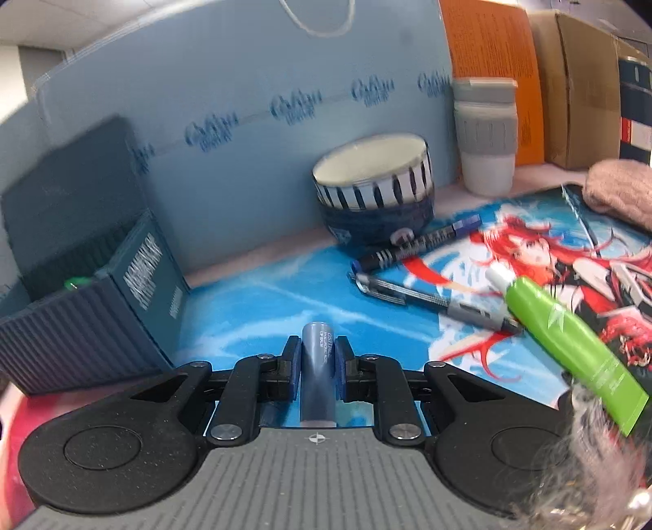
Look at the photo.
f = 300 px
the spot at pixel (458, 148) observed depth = 33.1 cm
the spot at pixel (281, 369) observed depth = 9.7 cm
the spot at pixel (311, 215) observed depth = 33.4 cm
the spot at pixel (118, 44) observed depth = 17.9 cm
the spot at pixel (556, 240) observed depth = 22.6 cm
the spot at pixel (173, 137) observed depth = 24.6 cm
